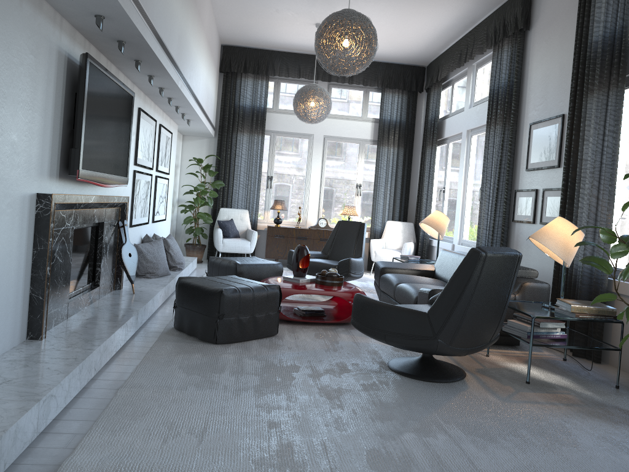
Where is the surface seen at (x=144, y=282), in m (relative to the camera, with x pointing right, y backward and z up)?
(-1.54, -4.92, -0.62)

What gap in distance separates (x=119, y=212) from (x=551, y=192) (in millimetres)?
3706

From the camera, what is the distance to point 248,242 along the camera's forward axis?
776 centimetres

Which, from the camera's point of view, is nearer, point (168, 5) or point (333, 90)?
point (168, 5)

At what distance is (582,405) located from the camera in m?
2.94

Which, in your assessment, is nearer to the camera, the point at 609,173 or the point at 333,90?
the point at 609,173

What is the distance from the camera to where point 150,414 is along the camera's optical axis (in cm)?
237

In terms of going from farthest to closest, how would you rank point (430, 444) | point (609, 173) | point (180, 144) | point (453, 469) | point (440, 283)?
1. point (180, 144)
2. point (440, 283)
3. point (609, 173)
4. point (430, 444)
5. point (453, 469)

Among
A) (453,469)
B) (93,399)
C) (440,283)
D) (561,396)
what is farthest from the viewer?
(440,283)

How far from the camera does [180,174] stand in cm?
840

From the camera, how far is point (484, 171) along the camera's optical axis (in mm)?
6078

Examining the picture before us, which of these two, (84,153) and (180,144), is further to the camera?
(180,144)

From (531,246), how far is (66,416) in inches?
166

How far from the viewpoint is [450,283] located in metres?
2.94

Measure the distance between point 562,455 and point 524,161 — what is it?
362 cm

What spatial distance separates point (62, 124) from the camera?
311 centimetres

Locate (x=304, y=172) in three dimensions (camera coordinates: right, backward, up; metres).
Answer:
(-0.16, -8.61, 0.66)

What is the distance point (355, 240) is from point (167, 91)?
2681 millimetres

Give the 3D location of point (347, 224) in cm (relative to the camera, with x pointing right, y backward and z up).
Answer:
(39, -648, -12)

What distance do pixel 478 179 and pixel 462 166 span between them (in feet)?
1.41

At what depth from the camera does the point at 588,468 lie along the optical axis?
7.11 ft

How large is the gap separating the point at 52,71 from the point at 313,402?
220 cm

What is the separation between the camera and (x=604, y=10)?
4.09 metres
